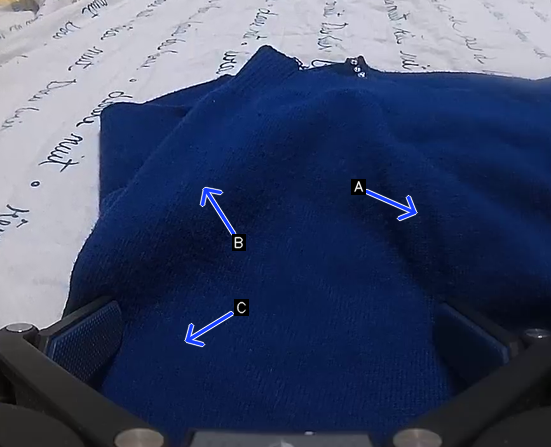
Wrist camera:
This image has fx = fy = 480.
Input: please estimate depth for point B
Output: 0.17 meters
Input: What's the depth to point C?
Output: 0.14 meters
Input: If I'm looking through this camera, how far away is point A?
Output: 0.17 meters
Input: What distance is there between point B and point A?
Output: 0.08 meters
